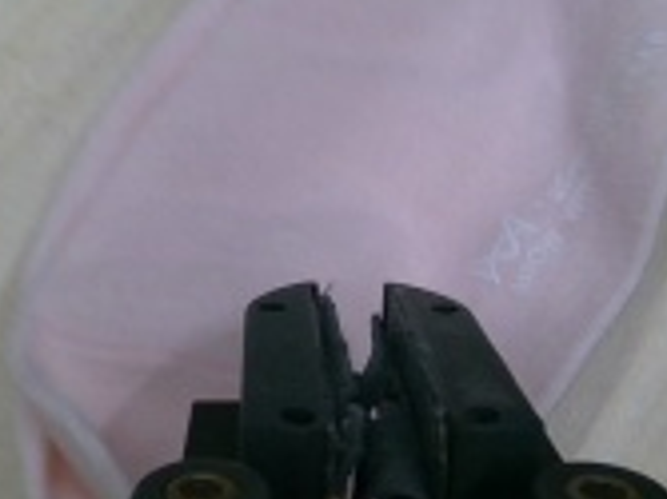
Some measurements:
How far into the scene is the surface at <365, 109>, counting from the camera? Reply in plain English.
Looking through the camera, the surface at <365, 109> is about 14.9 cm away.

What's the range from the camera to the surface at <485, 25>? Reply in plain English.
The distance from the camera to the surface at <485, 25> is 15.6 cm.

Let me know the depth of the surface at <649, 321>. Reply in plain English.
The surface at <649, 321> appears at a camera distance of 14.8 cm.

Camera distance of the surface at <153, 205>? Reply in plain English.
The depth of the surface at <153, 205> is 14.0 cm.

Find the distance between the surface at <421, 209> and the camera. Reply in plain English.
The range from the camera to the surface at <421, 209> is 14.5 cm.

